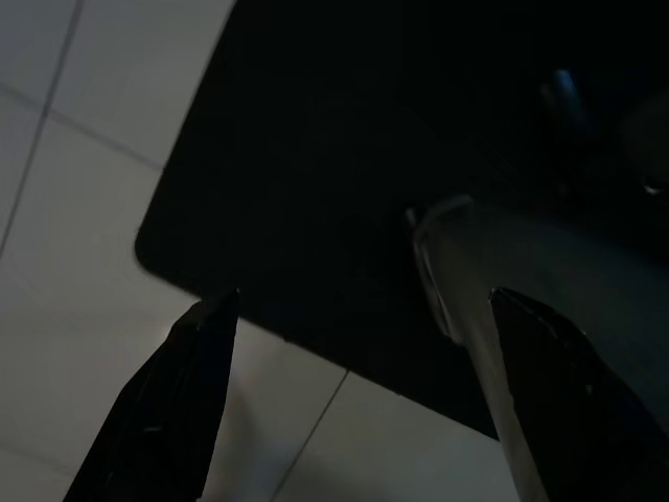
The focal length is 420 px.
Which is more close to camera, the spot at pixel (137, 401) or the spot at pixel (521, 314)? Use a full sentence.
Between the spot at pixel (137, 401) and the spot at pixel (521, 314), the lens is nearest to the spot at pixel (137, 401).
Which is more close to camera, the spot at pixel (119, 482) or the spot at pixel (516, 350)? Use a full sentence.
Between the spot at pixel (119, 482) and the spot at pixel (516, 350), the lens is nearest to the spot at pixel (119, 482).
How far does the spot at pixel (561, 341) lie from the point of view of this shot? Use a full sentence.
The distance from the camera to the spot at pixel (561, 341) comes out to 78 millimeters.
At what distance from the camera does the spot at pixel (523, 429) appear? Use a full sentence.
The distance from the camera to the spot at pixel (523, 429) comes out to 91 millimeters.
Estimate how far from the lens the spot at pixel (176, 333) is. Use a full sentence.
The spot at pixel (176, 333) lies at roughly 81 millimeters from the camera.
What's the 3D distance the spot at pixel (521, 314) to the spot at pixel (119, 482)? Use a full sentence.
The real-world distance between the spot at pixel (521, 314) and the spot at pixel (119, 482) is approximately 83 millimeters.
